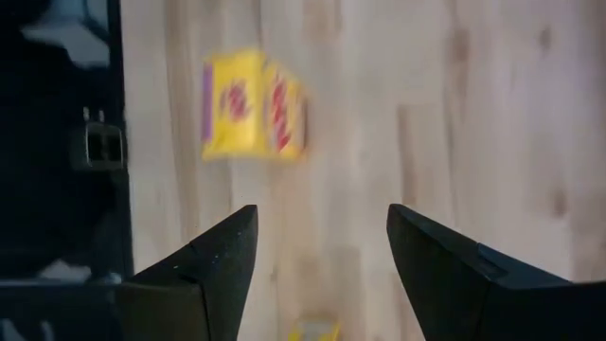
Could you figure out which of the surface at (193, 202) and the surface at (417, 40) is farther away?
[a] the surface at (193, 202) [b] the surface at (417, 40)
[a]
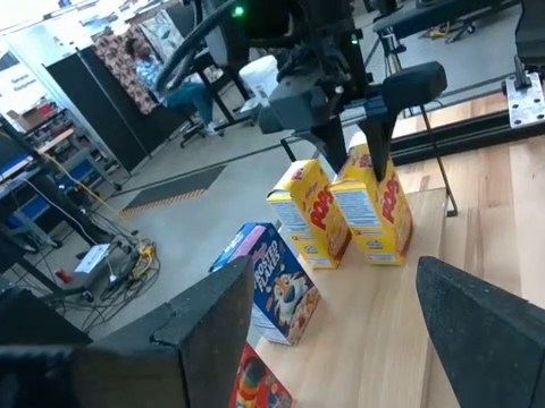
Could you figure out which of the surface at (128, 308) and the surface at (164, 34) is farther away?
[a] the surface at (164, 34) [b] the surface at (128, 308)
[a]
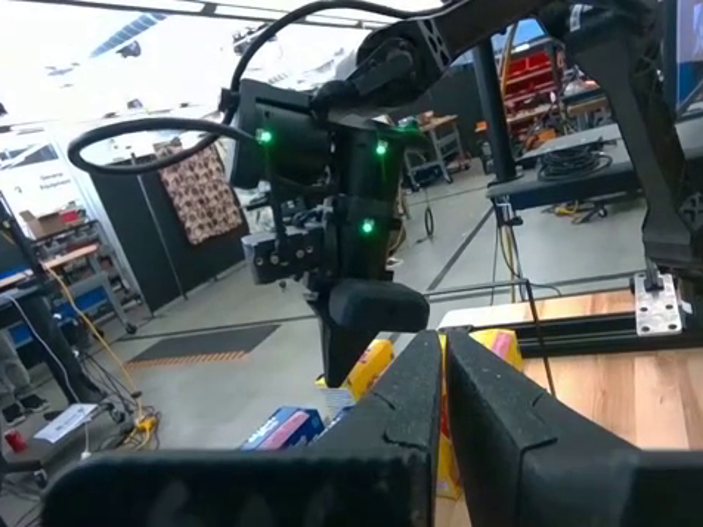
Could you figure out which of the surface at (697, 61) and the surface at (151, 417) is farther away?
[a] the surface at (151, 417) [b] the surface at (697, 61)
[a]
